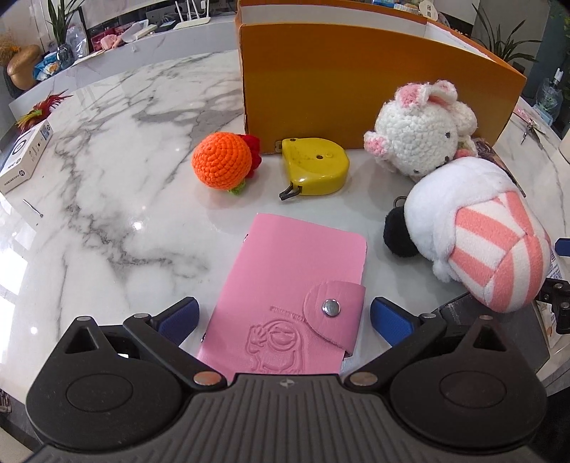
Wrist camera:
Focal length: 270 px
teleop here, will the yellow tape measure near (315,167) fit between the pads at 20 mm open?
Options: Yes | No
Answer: No
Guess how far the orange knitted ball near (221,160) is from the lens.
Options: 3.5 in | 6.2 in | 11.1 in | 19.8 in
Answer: 6.2 in
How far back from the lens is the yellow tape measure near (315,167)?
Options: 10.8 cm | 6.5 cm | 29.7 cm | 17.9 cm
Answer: 17.9 cm
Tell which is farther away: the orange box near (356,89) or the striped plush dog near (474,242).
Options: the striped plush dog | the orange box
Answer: the orange box
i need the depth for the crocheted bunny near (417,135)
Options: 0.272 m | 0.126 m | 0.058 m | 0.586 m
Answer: 0.126 m
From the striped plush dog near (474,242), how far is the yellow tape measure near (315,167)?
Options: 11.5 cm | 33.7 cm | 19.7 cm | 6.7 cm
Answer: 11.5 cm
